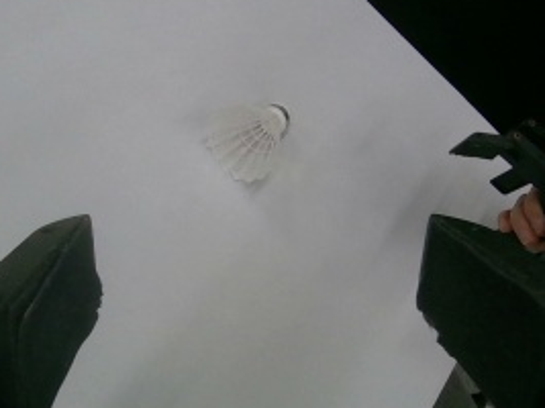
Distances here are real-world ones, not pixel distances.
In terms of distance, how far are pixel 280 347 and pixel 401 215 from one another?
0.593ft

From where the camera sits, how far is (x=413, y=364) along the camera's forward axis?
0.38 meters

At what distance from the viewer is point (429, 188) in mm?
462

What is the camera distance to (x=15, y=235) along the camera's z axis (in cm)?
27.4

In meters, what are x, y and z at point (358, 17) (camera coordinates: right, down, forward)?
(0.094, -0.210, 0.519)

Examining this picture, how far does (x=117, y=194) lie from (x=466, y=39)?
0.55 m

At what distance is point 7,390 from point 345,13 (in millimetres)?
526

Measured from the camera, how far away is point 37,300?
6.7 cm

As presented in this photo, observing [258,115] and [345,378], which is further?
[258,115]

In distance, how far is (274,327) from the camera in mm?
335

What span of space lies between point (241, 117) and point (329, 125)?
92 mm

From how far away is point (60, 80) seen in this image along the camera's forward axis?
0.33 meters

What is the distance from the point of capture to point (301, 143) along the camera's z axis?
1.359 feet

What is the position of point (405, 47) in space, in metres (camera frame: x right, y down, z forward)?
(0.150, -0.179, 0.534)

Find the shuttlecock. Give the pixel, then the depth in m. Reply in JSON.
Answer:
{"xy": [250, 141], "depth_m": 0.389}

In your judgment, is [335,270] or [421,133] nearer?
[335,270]

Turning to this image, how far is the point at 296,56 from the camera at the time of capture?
454 mm

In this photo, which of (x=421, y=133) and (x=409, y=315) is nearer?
(x=409, y=315)
